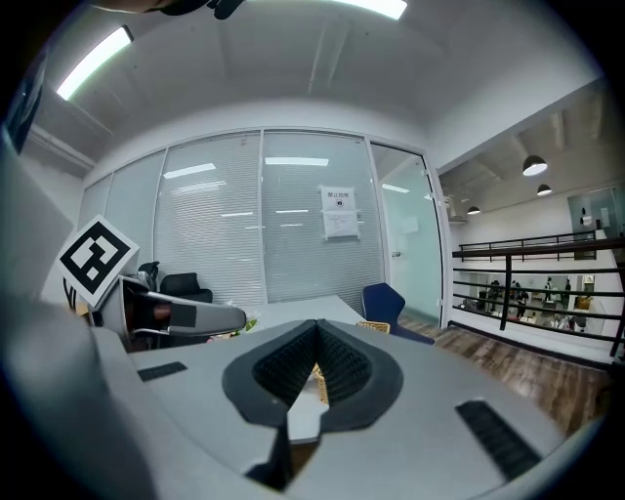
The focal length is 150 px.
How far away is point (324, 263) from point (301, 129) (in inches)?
53.02

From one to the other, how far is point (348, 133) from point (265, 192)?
43.57 inches

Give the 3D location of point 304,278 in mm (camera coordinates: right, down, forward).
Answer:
(-95, 245, 1185)

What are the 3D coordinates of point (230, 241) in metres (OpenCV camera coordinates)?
(-0.685, -0.057, 1.094)

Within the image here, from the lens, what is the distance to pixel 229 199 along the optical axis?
1.111 meters

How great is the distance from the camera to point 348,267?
125.8 centimetres

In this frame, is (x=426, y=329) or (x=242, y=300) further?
(x=426, y=329)

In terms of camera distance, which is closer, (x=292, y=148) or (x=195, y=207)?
(x=195, y=207)

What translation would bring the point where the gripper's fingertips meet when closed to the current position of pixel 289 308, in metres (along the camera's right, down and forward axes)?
(-0.174, 0.357, 0.864)

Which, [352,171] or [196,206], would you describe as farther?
[352,171]

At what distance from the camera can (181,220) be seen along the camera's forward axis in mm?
1019

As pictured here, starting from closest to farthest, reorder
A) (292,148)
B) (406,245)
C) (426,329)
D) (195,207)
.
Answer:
(195,207)
(292,148)
(426,329)
(406,245)

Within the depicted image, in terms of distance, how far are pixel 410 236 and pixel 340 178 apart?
1453 millimetres

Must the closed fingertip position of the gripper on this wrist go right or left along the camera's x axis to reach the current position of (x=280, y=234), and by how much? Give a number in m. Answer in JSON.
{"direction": "left", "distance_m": 0.278}

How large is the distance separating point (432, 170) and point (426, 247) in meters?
1.063

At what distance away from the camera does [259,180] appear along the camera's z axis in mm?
1159

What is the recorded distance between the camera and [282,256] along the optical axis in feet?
3.827

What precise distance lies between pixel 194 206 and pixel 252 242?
0.639 m

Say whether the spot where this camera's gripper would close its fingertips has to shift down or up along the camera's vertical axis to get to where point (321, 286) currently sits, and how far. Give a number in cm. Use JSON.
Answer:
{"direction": "down", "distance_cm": 26.3}

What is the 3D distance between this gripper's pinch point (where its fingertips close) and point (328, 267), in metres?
1.131

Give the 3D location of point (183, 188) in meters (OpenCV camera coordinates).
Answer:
(-1.223, -0.552, 1.033)

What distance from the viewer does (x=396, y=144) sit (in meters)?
1.467

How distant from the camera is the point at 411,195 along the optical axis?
6.129 ft

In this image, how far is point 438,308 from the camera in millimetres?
1552

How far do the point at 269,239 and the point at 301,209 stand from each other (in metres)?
0.369

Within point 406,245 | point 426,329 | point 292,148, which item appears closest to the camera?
point 292,148

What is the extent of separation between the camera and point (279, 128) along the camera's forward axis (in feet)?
3.959
